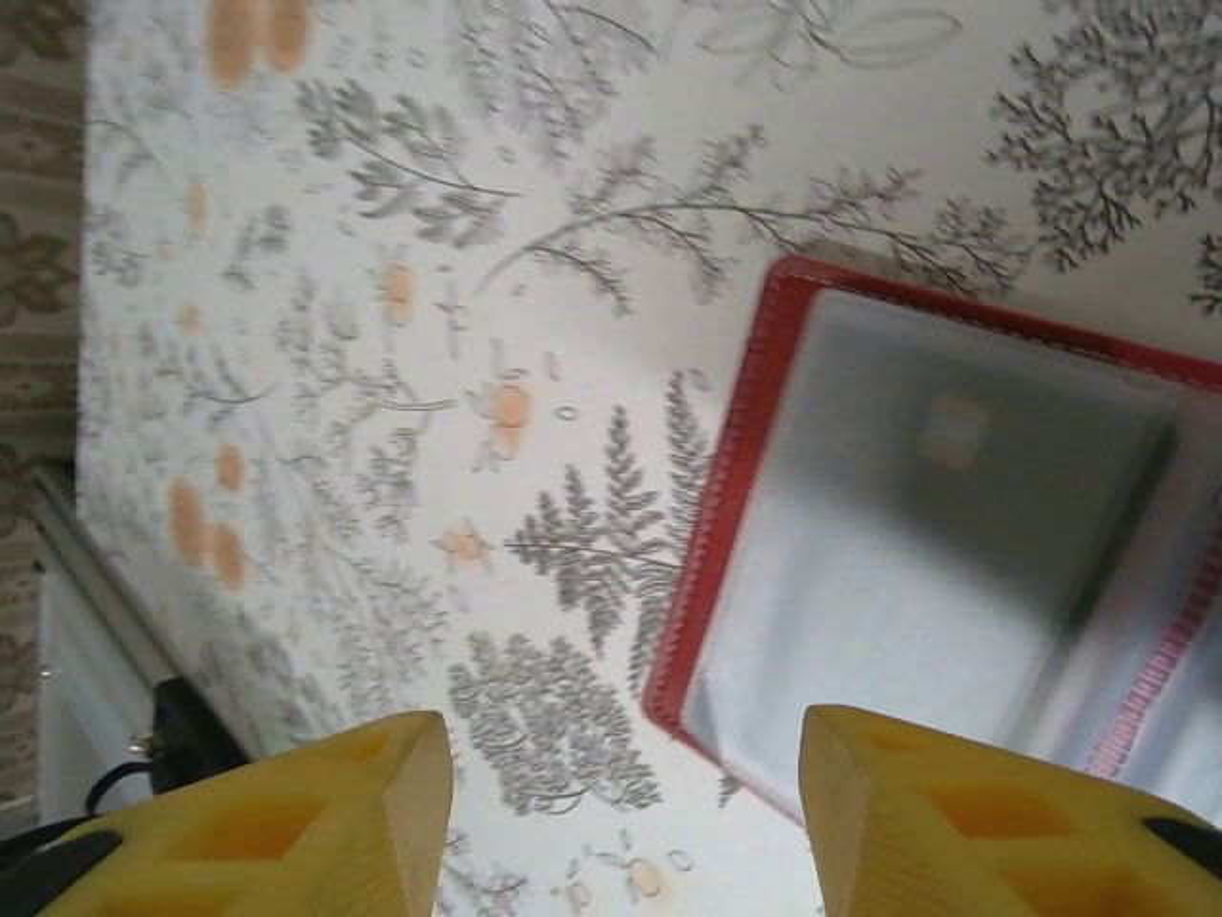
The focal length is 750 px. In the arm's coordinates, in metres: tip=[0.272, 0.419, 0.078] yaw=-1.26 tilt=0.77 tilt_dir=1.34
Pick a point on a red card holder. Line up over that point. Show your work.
Red card holder: pixel (1096, 721)
Where the gripper would land: (839, 620)
Gap right in the image ≈ 0.043 m
Gap up in the image ≈ -0.009 m
Image right, in the arm's axes = (cos(yaw), sin(yaw)) = (cos(-1.26), sin(-1.26)) = (0.306, -0.952)
Image up, in the arm's axes = (-sin(yaw), cos(yaw)) = (0.952, 0.306)
Move = gap right · image right + gap up · image up = 0.043 · (0.306, -0.952) + (-0.009) · (0.952, 0.306) = (0.005, -0.044) m
New position = tip + move = (0.272, 0.419) + (0.005, -0.044) = (0.277, 0.375) m
Length of the move = √(0.005² + (-0.044)²) = 0.044 m
Lined up already (within 0.02 m)? 0.044 ≥ 0.02, so no
